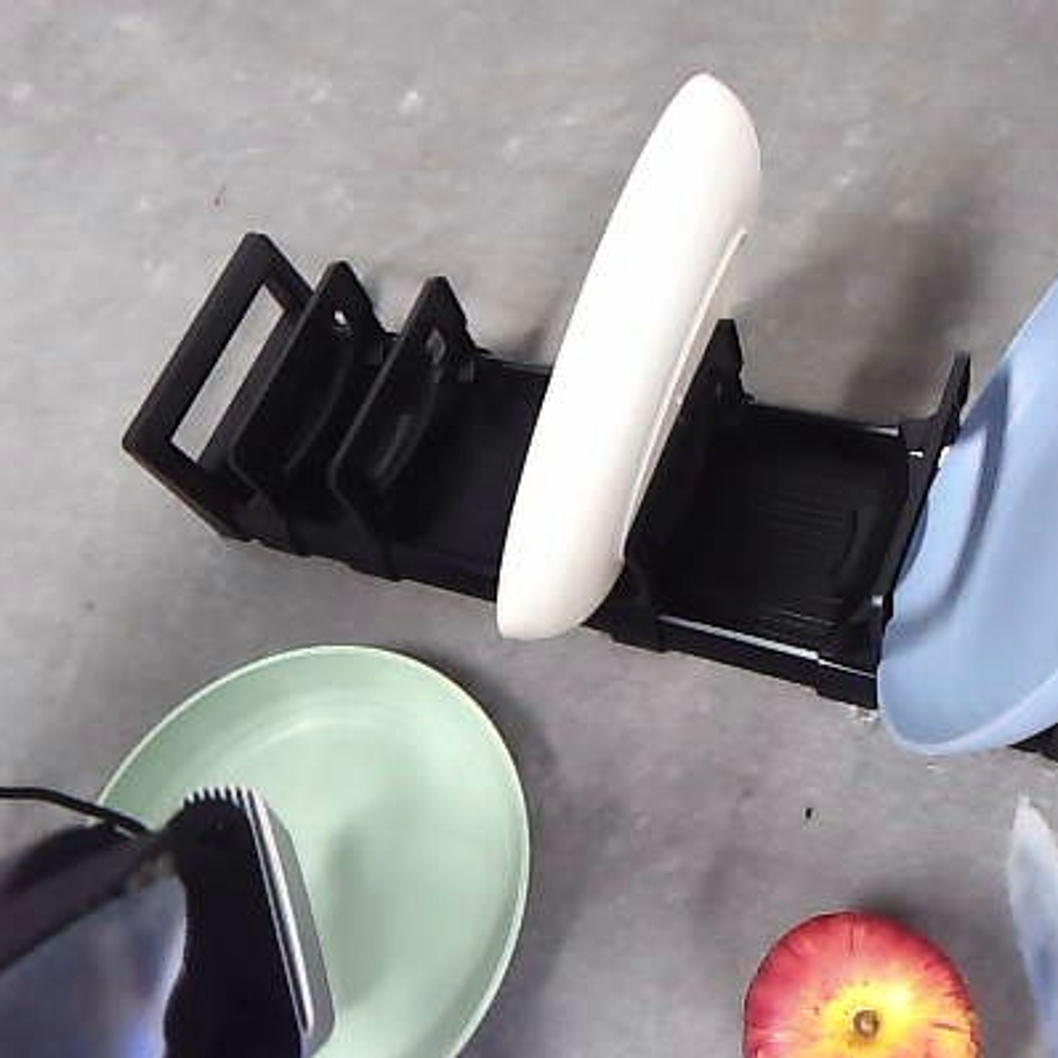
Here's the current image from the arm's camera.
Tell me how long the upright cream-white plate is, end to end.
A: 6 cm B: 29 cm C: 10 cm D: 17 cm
D: 17 cm
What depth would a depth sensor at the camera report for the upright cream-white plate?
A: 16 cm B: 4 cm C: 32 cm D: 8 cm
C: 32 cm
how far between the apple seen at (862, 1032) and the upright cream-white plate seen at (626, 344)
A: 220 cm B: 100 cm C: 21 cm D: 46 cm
C: 21 cm
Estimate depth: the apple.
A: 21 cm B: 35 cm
B: 35 cm
